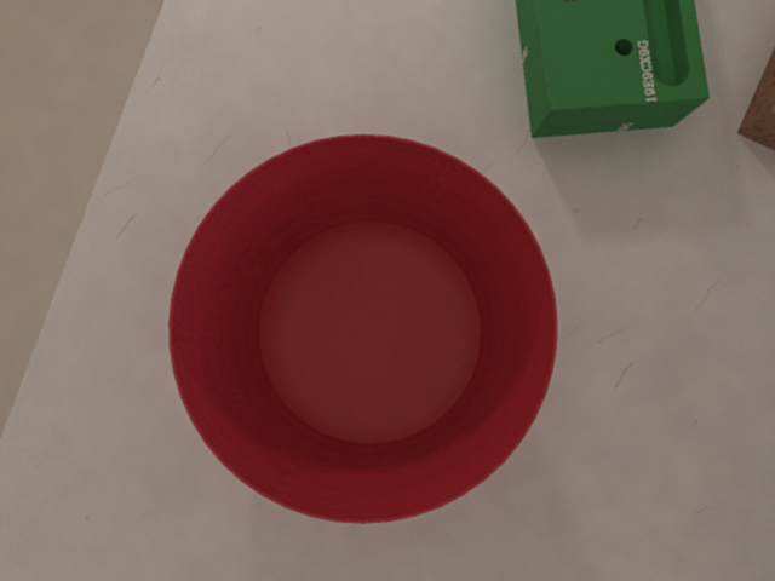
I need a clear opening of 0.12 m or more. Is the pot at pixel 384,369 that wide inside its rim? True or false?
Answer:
True
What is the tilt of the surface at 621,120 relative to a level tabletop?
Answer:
90 deg
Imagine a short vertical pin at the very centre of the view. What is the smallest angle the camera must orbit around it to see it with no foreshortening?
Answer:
84 deg
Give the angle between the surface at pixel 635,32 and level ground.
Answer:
0 deg
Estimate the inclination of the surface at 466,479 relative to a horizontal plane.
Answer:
87 deg
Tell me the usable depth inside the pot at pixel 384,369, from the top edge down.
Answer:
0.11 m
